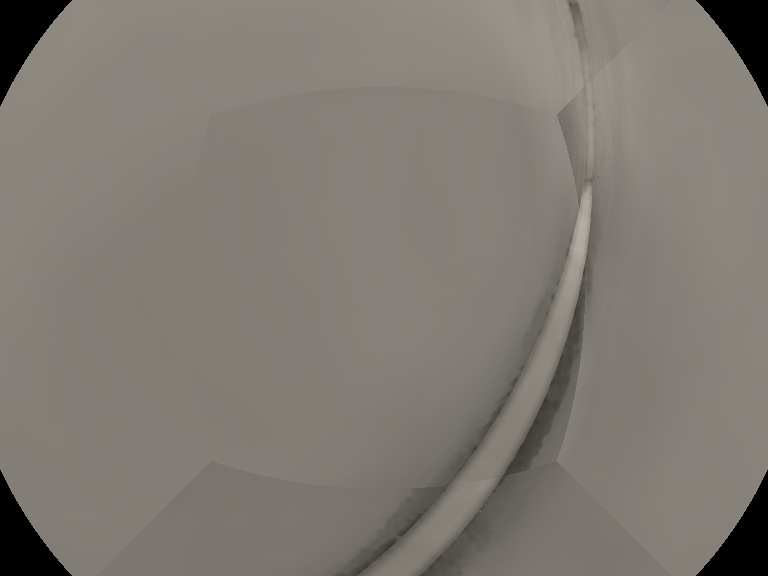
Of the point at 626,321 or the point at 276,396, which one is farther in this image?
the point at 626,321

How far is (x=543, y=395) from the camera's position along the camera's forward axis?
0.88 m

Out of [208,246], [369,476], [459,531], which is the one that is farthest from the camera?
[459,531]

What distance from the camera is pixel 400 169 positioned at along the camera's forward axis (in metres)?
0.10

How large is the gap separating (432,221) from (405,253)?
0.02m

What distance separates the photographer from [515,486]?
0.35m

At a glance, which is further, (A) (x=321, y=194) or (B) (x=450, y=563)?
(B) (x=450, y=563)

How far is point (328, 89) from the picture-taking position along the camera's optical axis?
0.203 ft

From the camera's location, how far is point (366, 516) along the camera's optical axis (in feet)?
0.69

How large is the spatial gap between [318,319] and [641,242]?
1.099 feet

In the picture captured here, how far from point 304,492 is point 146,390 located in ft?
0.38

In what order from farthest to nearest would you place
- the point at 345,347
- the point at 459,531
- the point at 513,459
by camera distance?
the point at 513,459, the point at 459,531, the point at 345,347

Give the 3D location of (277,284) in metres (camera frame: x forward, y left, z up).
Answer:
(0.073, 0.032, 0.001)

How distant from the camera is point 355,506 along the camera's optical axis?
0.17 m

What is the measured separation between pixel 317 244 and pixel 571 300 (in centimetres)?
163.6

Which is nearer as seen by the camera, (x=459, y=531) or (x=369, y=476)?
(x=369, y=476)

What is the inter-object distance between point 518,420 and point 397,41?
1.12 metres

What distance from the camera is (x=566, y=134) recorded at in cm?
47.8

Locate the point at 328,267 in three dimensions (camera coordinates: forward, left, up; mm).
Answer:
(86, 19, 7)

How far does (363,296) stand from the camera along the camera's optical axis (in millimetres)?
103

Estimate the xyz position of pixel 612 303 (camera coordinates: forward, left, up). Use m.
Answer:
(0.279, -0.347, -0.023)

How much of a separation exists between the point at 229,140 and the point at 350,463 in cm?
17.8

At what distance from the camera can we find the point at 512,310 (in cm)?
33.8
